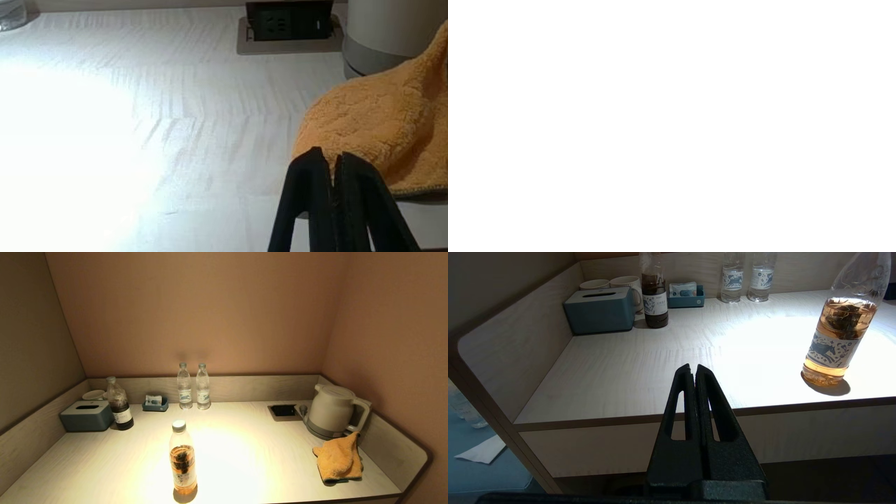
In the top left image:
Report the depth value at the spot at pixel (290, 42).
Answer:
691 mm
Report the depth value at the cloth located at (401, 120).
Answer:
408 mm
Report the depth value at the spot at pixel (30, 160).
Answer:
506 mm
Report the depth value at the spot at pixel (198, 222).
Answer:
412 mm
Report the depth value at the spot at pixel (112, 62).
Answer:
678 mm
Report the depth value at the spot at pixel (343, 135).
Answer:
411 mm
